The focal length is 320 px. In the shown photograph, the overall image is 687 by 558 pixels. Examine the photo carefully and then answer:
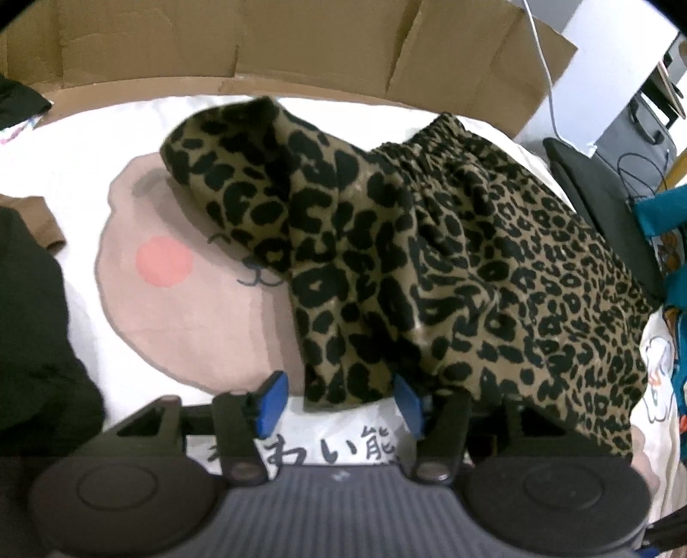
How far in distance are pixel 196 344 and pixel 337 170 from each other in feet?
0.377

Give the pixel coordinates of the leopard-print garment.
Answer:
(429,266)

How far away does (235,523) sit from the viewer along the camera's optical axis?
44 millimetres

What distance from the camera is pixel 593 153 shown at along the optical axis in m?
0.423

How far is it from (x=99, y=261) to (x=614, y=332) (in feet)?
1.424

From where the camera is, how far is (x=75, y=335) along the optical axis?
130mm

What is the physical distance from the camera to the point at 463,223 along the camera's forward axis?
25.1 cm

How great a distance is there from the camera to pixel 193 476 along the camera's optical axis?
2.14 inches

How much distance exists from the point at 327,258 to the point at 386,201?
0.042 metres

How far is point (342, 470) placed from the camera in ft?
0.198

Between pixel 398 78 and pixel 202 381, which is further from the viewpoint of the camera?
pixel 398 78

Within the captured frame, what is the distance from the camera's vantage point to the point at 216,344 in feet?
0.514

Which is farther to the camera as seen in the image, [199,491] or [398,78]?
[398,78]

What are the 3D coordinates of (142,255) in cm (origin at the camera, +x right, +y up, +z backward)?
(-12.2, 3.0, -16.4)

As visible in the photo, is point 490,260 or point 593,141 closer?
point 490,260

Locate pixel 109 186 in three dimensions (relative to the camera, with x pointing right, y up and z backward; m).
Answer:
(-0.172, 0.086, -0.174)

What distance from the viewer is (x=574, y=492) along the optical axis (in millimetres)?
42

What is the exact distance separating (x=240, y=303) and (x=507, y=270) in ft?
0.629
